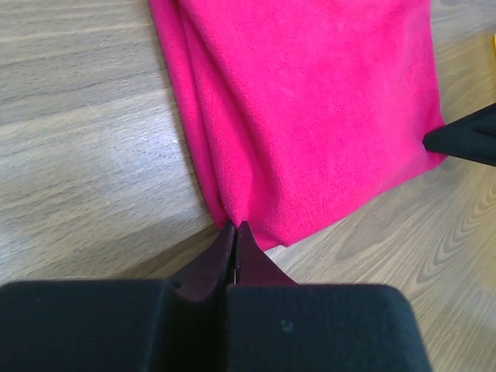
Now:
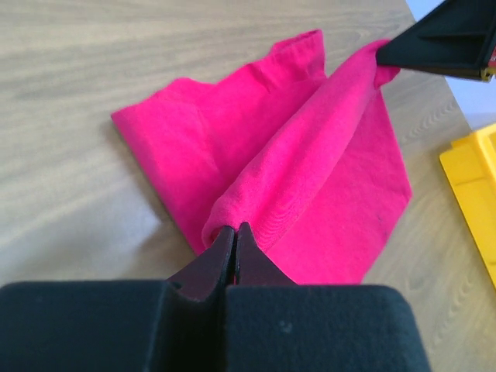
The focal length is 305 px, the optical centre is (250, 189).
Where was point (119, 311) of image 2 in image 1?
on the gripper
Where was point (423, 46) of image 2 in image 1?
out of view
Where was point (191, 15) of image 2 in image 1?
out of view
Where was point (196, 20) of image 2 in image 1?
out of view
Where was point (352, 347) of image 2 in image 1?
on the gripper
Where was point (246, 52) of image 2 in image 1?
out of view
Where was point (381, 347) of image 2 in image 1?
on the gripper
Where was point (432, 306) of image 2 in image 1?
[459, 195]
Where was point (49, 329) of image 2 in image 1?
on the gripper
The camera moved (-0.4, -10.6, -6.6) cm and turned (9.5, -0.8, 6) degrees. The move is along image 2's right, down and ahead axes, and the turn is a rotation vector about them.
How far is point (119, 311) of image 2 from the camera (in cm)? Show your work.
Same point in image 1: it moves with the camera, so can't triangulate
Estimated depth: about 3.1 cm
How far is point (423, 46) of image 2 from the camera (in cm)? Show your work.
Same point in image 1: out of view, so can't triangulate
Estimated depth: about 23.7 cm
